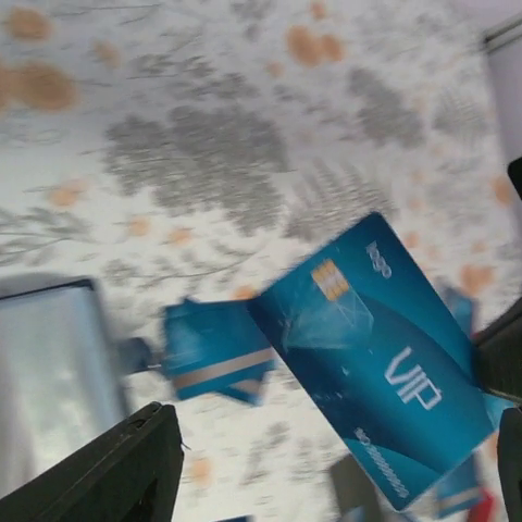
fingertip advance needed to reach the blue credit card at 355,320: 6 cm.
